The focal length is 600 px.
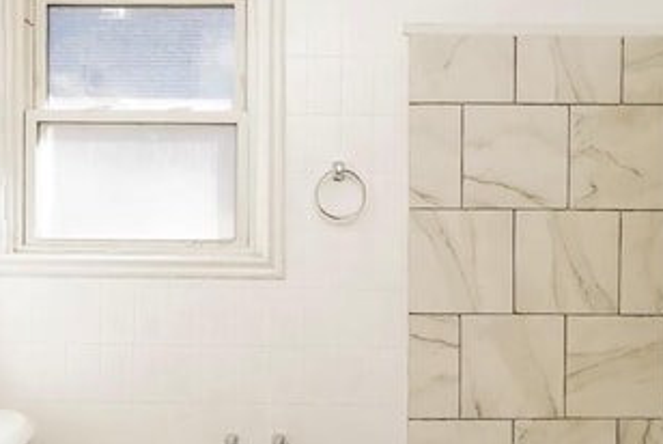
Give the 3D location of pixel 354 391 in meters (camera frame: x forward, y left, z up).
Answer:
(1.83, -0.06, -0.51)

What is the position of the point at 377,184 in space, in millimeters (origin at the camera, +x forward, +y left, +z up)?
(1817, -135, 113)

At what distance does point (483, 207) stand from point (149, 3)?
1.22 metres

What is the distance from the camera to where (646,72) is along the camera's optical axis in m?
1.83

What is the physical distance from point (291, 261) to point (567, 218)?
826 mm

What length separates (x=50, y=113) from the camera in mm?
1860

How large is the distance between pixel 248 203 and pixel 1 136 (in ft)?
2.55

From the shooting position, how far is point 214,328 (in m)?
1.82

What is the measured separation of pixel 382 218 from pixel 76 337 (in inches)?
38.9

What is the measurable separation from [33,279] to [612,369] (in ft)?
5.76

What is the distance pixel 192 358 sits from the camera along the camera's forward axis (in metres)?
1.81

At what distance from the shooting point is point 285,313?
1821 mm

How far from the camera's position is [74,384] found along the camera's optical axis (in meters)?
1.79

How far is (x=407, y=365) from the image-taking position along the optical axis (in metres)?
1.83

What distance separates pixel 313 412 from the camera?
1826mm

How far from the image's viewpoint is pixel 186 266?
181cm

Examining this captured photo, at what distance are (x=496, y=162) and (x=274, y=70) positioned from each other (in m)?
0.71

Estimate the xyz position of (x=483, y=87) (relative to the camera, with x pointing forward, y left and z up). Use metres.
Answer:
(1.80, -0.44, 0.40)
